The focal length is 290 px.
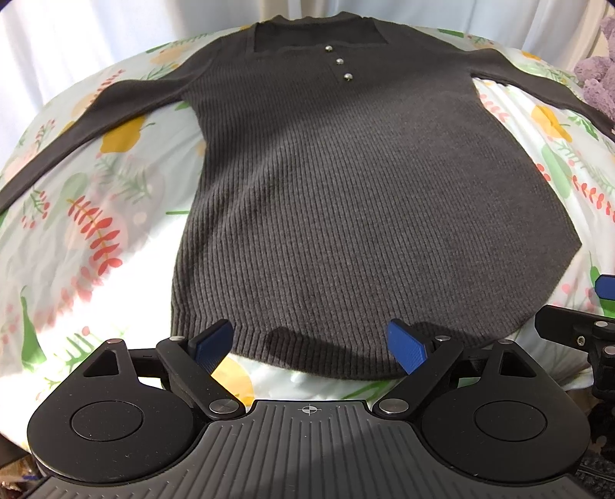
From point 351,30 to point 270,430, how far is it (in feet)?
1.741

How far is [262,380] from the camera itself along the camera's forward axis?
0.554ft

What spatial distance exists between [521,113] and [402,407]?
429 mm

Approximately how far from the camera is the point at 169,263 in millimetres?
208

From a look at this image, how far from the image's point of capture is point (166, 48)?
399 mm

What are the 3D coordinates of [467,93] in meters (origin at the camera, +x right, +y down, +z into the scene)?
(0.206, -0.206, 0.289)

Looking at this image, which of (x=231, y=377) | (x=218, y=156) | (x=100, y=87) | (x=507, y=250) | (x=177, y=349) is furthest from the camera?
(x=100, y=87)

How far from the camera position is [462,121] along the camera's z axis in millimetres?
262

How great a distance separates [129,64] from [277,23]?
30.0cm

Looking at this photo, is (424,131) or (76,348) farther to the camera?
(424,131)

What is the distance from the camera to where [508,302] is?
0.178m

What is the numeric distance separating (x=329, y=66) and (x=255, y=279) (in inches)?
11.46

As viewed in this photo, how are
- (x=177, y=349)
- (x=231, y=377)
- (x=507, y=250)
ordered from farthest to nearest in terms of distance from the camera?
(x=507, y=250)
(x=231, y=377)
(x=177, y=349)

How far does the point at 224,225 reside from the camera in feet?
0.699

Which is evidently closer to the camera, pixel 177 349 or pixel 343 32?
pixel 177 349

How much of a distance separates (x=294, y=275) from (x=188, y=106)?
0.860ft

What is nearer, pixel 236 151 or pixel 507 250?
pixel 507 250

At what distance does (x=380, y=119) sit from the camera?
0.867 ft

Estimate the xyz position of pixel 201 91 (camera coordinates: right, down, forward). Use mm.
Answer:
(-134, -203, 302)

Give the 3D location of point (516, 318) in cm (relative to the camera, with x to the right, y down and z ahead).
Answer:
(15.6, 4.9, 17.2)

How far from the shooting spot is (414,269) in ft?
0.634

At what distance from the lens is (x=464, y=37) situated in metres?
0.396

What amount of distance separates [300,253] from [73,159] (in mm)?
352
